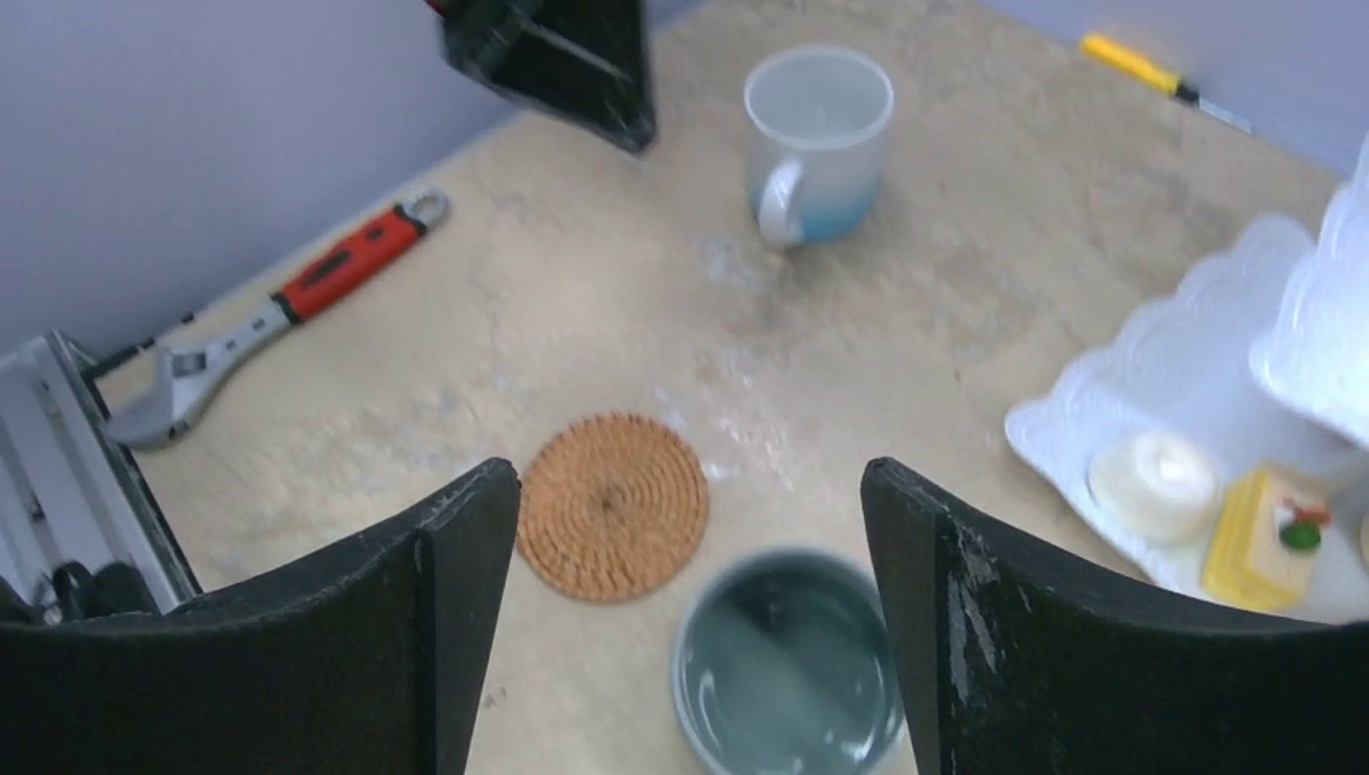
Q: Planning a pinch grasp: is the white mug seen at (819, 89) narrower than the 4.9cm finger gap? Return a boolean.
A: False
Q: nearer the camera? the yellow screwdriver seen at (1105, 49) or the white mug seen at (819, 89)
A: The white mug.
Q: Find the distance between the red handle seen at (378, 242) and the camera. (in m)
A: 0.476m.
